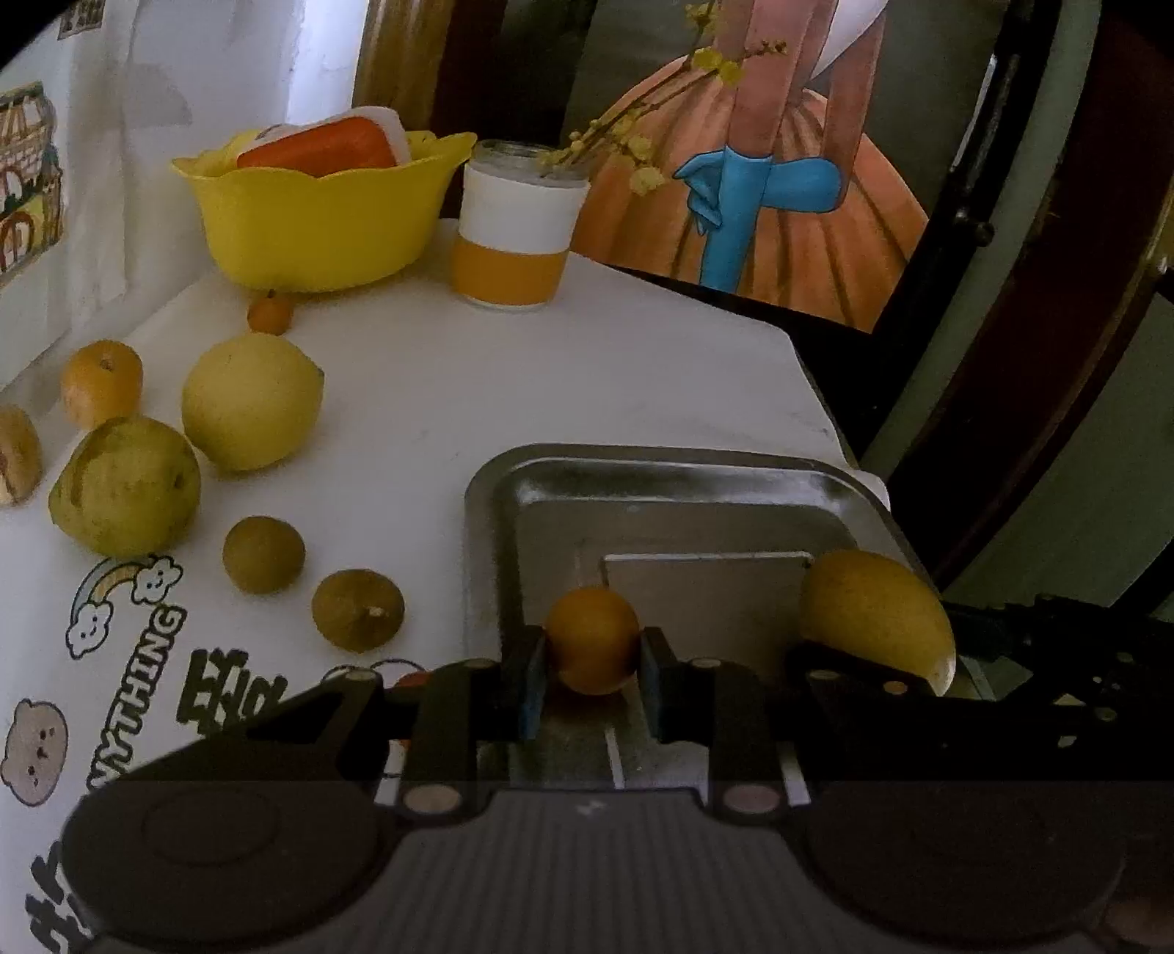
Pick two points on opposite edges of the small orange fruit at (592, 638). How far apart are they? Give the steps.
Physical size: about 3.0 cm
Edge pixels: (592, 587), (592, 694)
Size in pixels = 694 - 587 = 107 px
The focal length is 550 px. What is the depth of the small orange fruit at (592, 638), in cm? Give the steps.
Depth = focal length * physical size / size in pixels = 550 * 3.0 / 107 = 15.4 cm
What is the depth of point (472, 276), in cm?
32.6
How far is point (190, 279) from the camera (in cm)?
29.6
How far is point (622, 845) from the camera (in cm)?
5.1
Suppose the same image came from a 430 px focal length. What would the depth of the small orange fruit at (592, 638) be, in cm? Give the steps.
Depth = focal length * physical size / size in pixels = 430 * 3.0 / 107 = 12.1 cm
